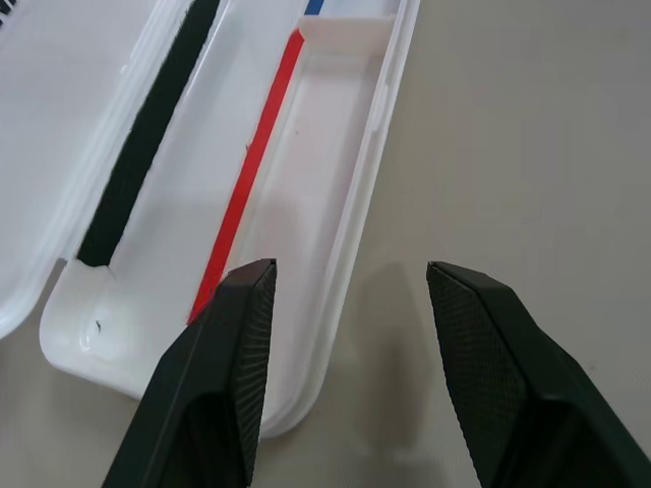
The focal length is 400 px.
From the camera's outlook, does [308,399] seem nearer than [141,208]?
Yes

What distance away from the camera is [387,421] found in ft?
0.368

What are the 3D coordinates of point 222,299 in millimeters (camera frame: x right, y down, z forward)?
(-19, 10, 74)

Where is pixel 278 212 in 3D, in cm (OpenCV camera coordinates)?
(-1.7, -1.2, 15.0)

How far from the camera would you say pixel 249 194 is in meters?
0.154

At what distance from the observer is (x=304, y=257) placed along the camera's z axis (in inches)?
5.52

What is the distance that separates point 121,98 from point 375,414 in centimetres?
14.2

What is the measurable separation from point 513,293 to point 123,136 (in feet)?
0.465

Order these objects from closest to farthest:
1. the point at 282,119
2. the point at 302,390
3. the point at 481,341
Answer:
the point at 481,341 < the point at 302,390 < the point at 282,119

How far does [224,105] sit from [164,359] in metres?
0.139

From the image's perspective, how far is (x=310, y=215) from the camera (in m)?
0.145

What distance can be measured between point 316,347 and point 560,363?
0.071m

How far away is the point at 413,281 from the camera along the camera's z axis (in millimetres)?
122

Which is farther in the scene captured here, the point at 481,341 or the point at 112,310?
the point at 112,310

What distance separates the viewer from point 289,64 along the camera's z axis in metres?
0.168

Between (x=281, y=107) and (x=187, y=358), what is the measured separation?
0.125 meters

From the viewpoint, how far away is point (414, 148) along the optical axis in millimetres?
135

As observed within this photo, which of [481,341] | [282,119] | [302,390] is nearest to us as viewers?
[481,341]

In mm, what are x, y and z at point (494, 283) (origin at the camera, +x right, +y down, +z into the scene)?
(34, 7, 79)

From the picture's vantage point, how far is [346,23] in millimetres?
154

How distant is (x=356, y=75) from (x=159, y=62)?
77mm

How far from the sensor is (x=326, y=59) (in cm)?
16.8

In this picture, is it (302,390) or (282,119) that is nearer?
(302,390)
